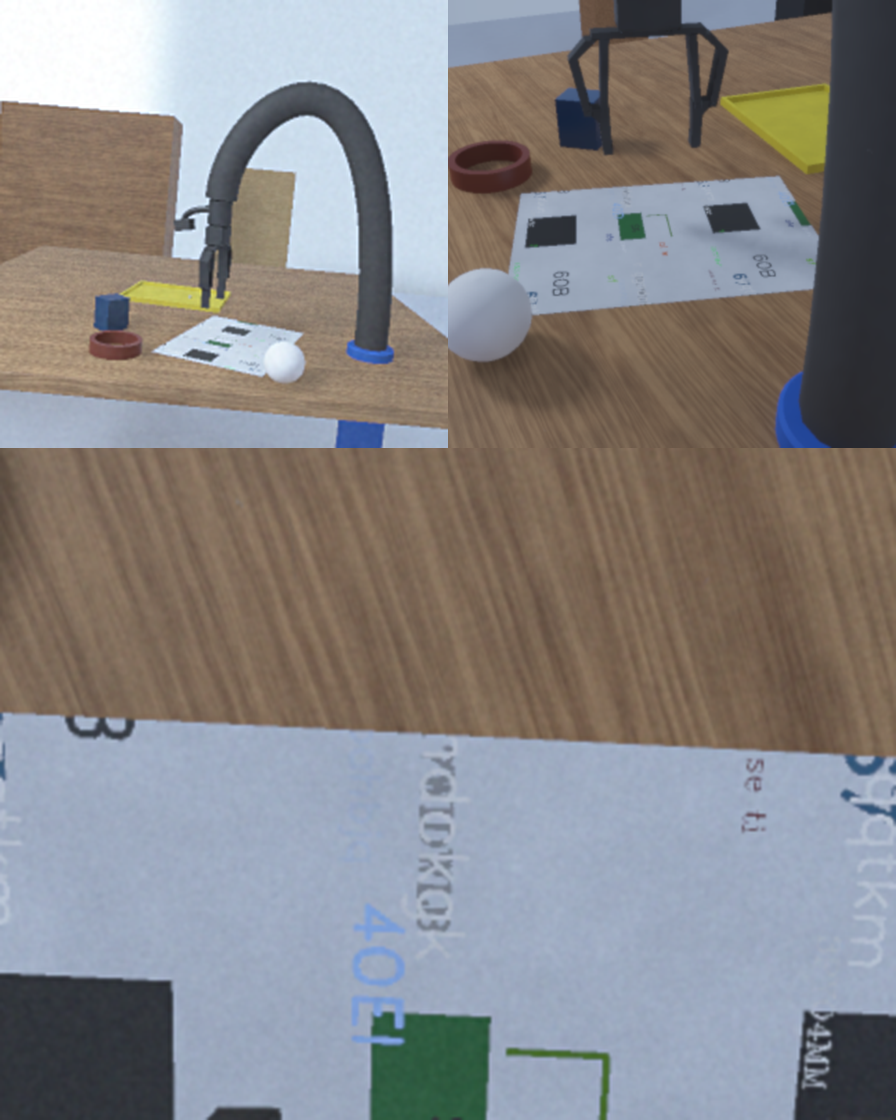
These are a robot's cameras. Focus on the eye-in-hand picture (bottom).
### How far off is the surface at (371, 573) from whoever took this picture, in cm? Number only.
20.5

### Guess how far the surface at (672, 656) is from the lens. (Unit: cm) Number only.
20.1

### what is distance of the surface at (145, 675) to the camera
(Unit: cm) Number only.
21.2

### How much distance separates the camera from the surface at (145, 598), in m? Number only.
0.210

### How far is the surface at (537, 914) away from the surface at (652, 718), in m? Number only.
0.047

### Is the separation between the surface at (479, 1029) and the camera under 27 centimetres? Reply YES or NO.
YES

